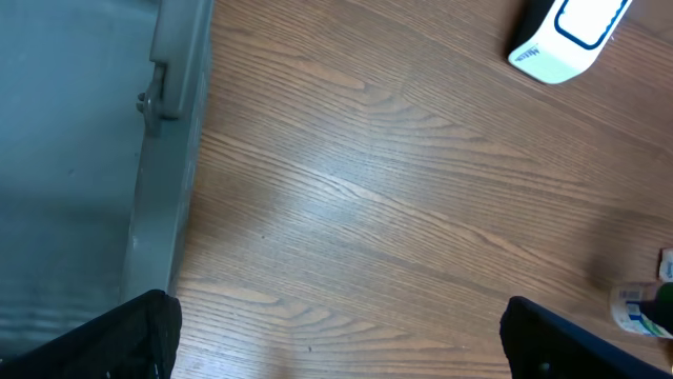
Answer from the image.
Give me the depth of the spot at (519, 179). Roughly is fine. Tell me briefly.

From the viewpoint of this photo, the spot at (519, 179) is 19 in away.

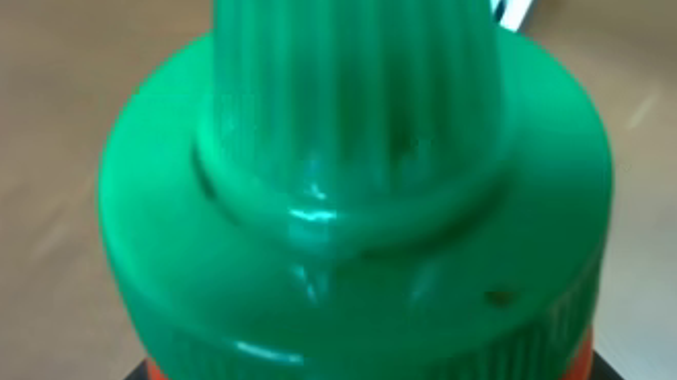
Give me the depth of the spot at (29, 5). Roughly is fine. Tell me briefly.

From the viewpoint of this photo, the spot at (29, 5) is 20 in away.

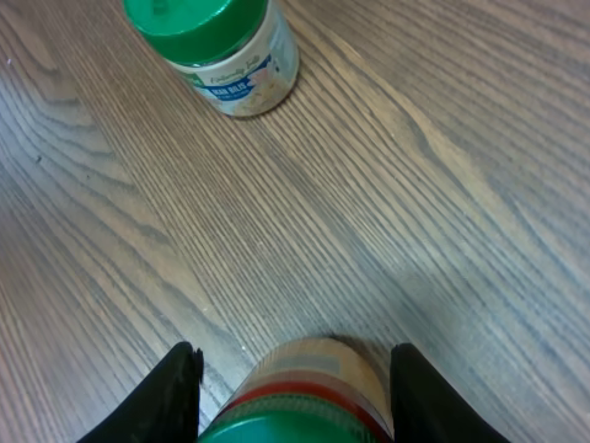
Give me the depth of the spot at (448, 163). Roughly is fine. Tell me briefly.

From the viewpoint of this photo, the spot at (448, 163) is 8 in away.

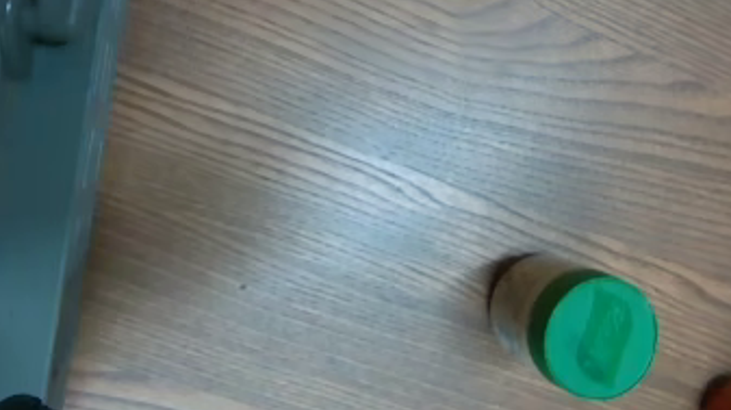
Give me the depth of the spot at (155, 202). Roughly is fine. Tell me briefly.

From the viewpoint of this photo, the spot at (155, 202) is 16 in away.

